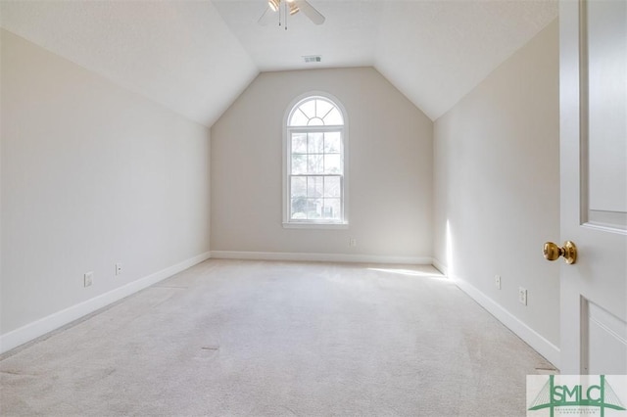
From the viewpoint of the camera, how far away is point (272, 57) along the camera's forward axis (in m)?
4.43

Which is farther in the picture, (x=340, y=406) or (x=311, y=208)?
(x=311, y=208)

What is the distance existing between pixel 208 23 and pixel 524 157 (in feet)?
11.2

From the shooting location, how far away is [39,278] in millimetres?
2291

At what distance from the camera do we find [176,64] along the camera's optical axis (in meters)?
3.43

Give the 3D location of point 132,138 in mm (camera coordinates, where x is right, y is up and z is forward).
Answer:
(-2008, 778, 3318)

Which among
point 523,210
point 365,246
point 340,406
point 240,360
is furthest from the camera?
point 365,246

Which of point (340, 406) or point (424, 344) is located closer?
point (340, 406)

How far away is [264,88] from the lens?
5.01 m

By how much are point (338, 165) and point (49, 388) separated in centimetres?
420

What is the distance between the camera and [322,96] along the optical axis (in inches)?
194

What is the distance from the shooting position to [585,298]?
0.75 metres

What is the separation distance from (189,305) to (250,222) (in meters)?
2.28

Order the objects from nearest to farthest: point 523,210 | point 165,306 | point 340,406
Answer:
point 340,406 < point 523,210 < point 165,306

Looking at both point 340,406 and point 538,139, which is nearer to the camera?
point 340,406

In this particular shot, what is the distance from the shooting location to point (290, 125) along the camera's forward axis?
5.02m

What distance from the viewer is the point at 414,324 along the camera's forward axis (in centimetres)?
247

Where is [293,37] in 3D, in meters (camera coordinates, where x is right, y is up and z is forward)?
(-0.26, 2.22, 3.87)

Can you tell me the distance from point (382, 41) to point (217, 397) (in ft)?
13.5

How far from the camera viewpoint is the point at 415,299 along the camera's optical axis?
312 cm

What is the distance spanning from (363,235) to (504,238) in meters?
2.45

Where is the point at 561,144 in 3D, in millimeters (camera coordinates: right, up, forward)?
(711, 184, 855)

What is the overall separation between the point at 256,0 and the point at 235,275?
324cm
